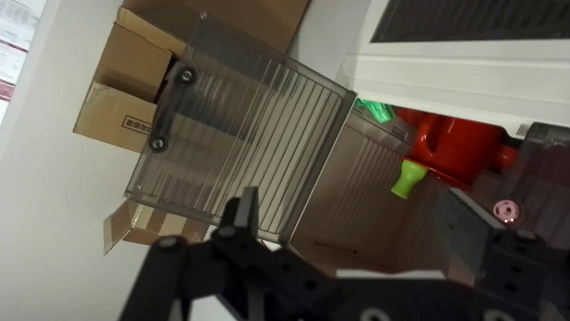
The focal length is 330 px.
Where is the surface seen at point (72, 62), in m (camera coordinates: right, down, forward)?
(-0.816, -0.379, 1.257)

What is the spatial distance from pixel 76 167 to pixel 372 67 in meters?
1.40

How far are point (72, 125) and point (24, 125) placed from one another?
0.16 metres

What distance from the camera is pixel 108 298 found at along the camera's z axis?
5.269ft

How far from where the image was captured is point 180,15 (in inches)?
43.60

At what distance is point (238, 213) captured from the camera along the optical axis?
133 mm

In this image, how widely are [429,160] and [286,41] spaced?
40.27 inches

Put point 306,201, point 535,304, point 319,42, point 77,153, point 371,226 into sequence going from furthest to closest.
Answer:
point 77,153 > point 319,42 > point 371,226 > point 306,201 > point 535,304

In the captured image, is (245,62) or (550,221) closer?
(550,221)

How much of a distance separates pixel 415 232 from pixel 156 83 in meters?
0.93

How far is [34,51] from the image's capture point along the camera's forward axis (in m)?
1.23

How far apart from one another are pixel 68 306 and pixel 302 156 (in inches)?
67.67

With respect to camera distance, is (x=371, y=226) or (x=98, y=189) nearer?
(x=371, y=226)

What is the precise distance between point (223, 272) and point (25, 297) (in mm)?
1880

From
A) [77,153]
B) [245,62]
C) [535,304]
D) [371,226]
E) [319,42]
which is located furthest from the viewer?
[77,153]

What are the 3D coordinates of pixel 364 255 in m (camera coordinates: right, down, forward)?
(0.134, 0.160, 0.555)

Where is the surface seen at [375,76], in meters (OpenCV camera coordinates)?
(0.096, -0.090, 0.348)

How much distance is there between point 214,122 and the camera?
35.7cm

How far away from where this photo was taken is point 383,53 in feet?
1.13

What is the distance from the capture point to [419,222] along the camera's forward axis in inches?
22.11

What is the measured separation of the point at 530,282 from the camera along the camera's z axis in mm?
86

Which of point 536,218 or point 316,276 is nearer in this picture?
point 316,276

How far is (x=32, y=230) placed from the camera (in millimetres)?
1383
